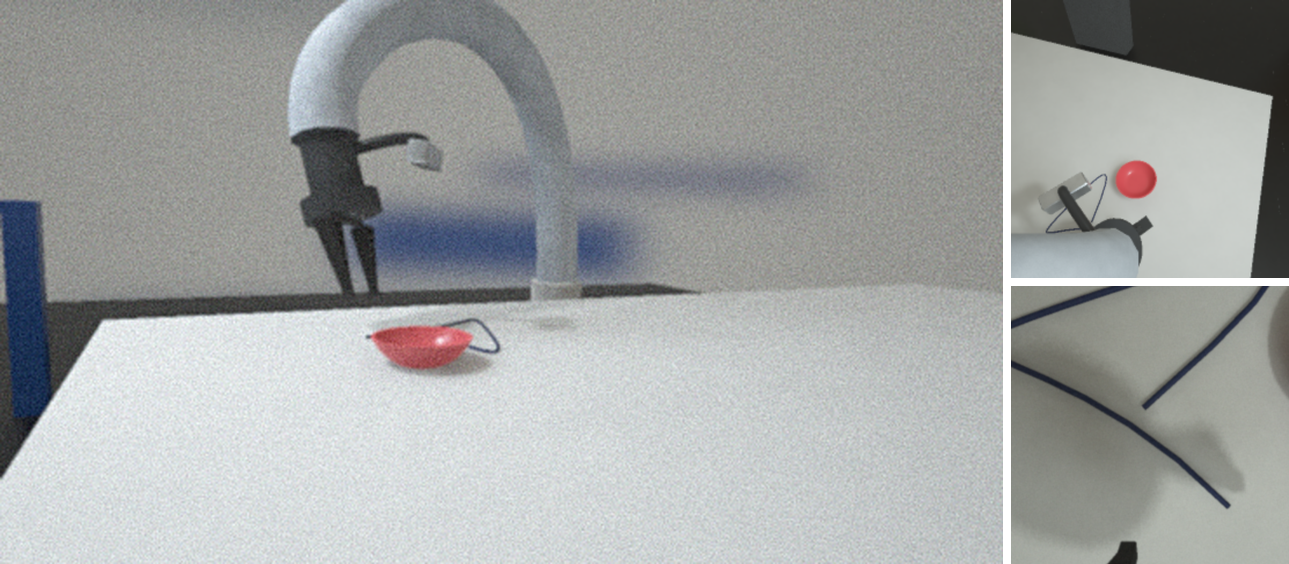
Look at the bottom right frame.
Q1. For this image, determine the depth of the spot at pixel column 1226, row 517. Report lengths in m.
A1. Around 0.18 m.

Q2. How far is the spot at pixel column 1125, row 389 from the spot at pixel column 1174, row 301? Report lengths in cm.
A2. About 6 cm, straight-line.

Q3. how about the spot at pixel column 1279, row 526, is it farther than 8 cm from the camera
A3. yes

